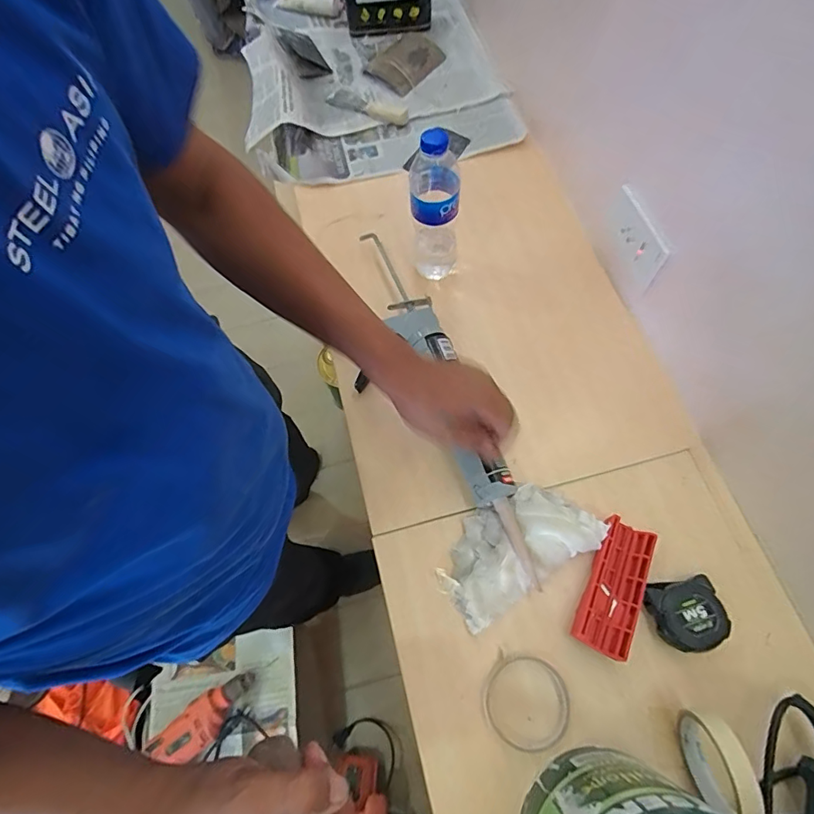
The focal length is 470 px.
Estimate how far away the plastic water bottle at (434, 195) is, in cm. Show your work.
Endpoints: (436, 126), (436, 281)
Real span: about 20.3 cm
Apparent span = 281 - 126 = 155 px
Depth = focal length * real span / apparent span = 470 * 20.3 / 155 = 61.6 cm
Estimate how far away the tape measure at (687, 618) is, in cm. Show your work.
Endpoints: (646, 611), (727, 611)
Real span: about 8.4 cm
Apparent span = 727 - 646 = 81 px
Depth = focal length * real span / apparent span = 470 * 8.4 / 81 = 48.7 cm
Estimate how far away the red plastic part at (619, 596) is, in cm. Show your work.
Endpoints: (639, 530), (599, 653)
Real span: about 14.2 cm
Apparent span = sqrt((639 - 599)^2 + (653 - 530)^2) = 129 px
Depth = focal length * real span / apparent span = 470 * 14.2 / 129 = 51.7 cm
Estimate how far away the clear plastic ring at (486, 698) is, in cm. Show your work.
Endpoints: (525, 654), (525, 753)
Real span: about 10.2 cm
Apparent span = 753 - 654 = 99 px
Depth = focal length * real span / apparent span = 470 * 10.2 / 99 = 48.4 cm
